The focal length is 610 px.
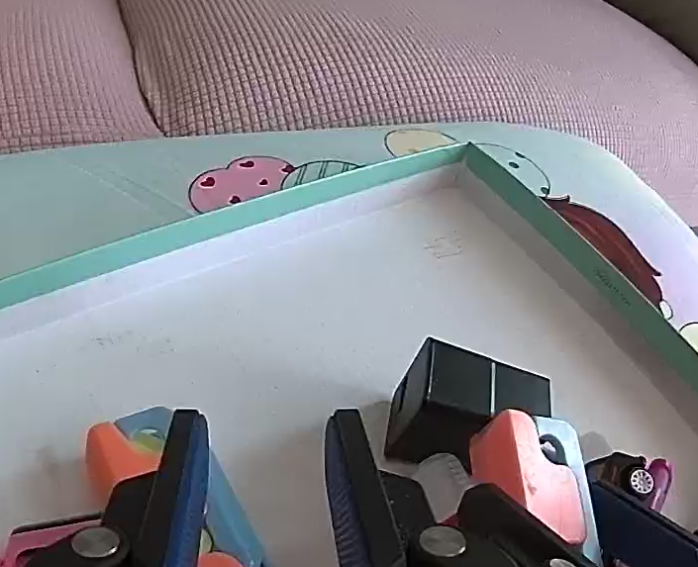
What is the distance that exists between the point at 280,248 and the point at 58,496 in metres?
0.150

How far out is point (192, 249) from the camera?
25.4 centimetres

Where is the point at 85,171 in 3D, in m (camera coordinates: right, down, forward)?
(-0.141, -0.061, 0.302)

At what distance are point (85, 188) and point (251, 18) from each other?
268mm

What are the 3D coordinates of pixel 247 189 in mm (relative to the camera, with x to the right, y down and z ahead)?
(-53, -49, 312)

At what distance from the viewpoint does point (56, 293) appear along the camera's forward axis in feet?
0.723

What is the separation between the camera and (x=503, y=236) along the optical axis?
32.5 cm

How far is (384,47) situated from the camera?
482 millimetres

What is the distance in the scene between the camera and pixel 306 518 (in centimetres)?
19.9

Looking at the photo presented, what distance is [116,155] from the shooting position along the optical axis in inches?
12.48

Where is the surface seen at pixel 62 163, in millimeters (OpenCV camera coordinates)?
(-156, -66, 303)

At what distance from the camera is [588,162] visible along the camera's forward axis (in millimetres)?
415

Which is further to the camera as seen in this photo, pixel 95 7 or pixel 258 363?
pixel 95 7

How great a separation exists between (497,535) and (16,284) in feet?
0.615

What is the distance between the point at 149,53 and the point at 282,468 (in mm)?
407

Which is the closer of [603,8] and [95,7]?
[95,7]

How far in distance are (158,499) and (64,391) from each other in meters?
0.148

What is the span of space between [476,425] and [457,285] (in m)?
0.105

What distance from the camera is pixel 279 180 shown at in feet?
1.059

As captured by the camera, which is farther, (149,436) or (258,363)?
(258,363)

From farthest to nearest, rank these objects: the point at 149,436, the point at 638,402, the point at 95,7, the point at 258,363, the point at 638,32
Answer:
the point at 638,32
the point at 95,7
the point at 638,402
the point at 258,363
the point at 149,436

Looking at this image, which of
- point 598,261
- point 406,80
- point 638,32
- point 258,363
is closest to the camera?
point 258,363

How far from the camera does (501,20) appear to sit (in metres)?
0.594
